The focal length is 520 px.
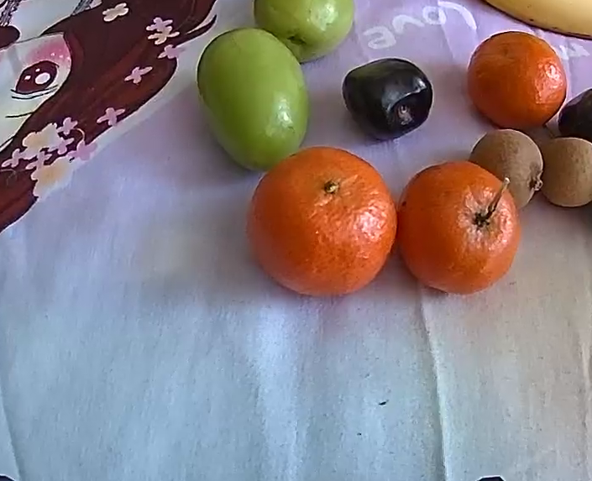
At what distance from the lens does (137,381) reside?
0.17 meters

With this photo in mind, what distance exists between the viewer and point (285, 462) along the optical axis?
0.494 ft

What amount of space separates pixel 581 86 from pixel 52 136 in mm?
269

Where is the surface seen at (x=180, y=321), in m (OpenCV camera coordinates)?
(-0.041, 0.028, 0.176)

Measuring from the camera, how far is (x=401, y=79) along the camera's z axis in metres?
0.20

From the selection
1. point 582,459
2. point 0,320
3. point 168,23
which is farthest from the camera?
point 168,23

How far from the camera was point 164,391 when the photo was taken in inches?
6.43

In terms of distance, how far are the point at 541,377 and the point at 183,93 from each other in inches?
7.62

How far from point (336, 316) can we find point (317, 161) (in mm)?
53

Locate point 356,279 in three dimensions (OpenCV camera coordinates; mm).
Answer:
(19, 12, 163)

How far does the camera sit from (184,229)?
19.5cm

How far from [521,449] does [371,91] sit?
0.473 ft

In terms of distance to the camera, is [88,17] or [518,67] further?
[88,17]

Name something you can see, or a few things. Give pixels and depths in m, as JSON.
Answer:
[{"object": "cartoon-printed cloth", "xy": [161, 430], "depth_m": 0.156}]

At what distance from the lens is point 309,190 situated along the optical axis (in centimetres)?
15.9

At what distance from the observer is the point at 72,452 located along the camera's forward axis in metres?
0.15

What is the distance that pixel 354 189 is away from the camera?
16.1 centimetres

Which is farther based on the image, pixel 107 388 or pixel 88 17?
pixel 88 17
